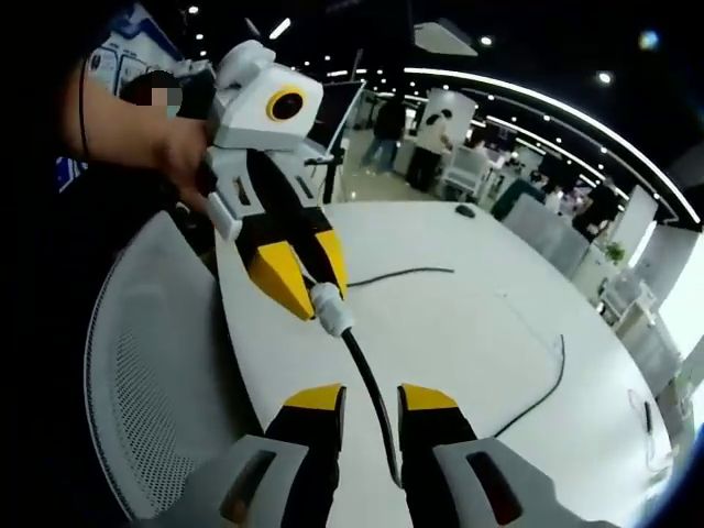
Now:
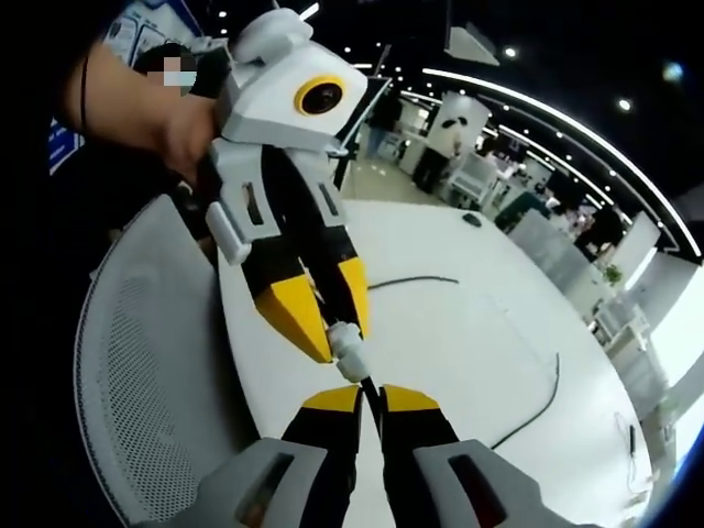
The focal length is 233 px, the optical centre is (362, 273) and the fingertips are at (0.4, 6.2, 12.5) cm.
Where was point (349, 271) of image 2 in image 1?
[325, 240]
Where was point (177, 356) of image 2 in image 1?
[183, 355]
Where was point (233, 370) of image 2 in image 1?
[236, 365]
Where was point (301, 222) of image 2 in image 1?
[283, 206]
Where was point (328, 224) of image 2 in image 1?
[305, 206]
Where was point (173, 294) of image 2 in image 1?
[177, 300]
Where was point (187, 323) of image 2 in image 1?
[192, 326]
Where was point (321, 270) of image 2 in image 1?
[302, 243]
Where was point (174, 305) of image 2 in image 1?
[179, 310]
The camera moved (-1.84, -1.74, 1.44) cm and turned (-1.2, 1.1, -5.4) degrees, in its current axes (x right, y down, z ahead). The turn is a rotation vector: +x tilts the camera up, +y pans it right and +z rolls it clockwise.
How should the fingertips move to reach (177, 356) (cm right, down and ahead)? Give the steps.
Match in image 1: (183, 355)
Lens distortion: too large to triangulate
Estimated depth ≈ 18.9 cm
Right of the camera ≈ -21.0 cm
Down from the camera ≈ 9.4 cm
Offset = (right, down, depth) - fingertips = (-21.0, 9.4, 18.9) - (0.4, 6.2, 12.5) = (-21.4, 3.2, 6.4) cm
Is that point where the fingertips would close? no
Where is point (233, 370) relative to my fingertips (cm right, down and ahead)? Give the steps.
Match in image 1: (236, 365)
Lens distortion: too large to triangulate
Estimated depth ≈ 25.8 cm
Right of the camera ≈ -17.3 cm
Down from the camera ≈ 12.9 cm
Offset = (right, down, depth) - fingertips = (-17.3, 12.9, 25.8) - (0.4, 6.2, 12.5) = (-17.7, 6.7, 13.3) cm
Is that point where the fingertips would close? no
